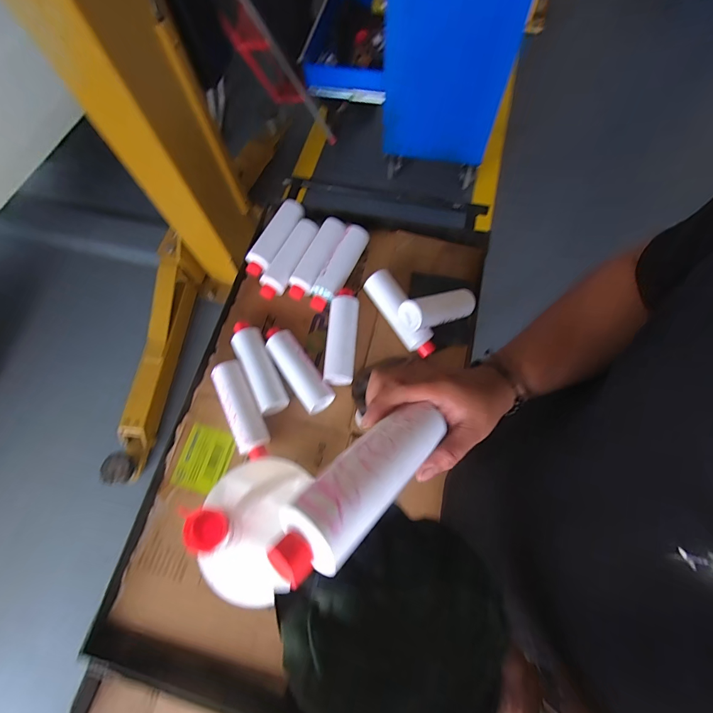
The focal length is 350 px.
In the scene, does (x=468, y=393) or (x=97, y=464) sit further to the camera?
(x=97, y=464)

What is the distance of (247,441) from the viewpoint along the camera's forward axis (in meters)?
0.560

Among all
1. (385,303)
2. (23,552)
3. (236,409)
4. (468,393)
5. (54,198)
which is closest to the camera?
(468,393)

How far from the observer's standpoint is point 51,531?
5.069ft

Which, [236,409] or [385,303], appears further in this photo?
[385,303]

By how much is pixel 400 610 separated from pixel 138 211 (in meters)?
2.387

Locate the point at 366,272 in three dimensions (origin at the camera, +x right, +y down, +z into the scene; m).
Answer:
(0.019, -0.166, 0.698)

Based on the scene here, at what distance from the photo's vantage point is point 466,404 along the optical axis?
0.307 metres

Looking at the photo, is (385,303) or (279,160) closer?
(385,303)

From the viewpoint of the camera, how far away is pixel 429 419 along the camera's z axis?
300 mm

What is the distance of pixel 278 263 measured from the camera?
67.5cm

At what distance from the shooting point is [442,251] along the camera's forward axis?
0.713m

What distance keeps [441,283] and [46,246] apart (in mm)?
2183

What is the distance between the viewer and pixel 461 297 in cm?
61.4

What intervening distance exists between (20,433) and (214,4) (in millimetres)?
1981

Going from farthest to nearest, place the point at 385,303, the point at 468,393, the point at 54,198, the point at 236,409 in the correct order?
the point at 54,198, the point at 385,303, the point at 236,409, the point at 468,393

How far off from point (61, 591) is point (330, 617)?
1.891 m

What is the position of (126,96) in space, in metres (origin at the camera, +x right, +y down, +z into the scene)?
(-0.599, -0.678, 0.920)

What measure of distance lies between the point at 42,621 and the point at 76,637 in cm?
15.7

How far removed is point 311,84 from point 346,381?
1.553 metres

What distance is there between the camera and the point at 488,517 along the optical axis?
31.0 cm

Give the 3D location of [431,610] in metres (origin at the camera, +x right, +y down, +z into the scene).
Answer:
(0.056, 0.188, 0.262)

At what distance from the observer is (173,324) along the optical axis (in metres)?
1.524
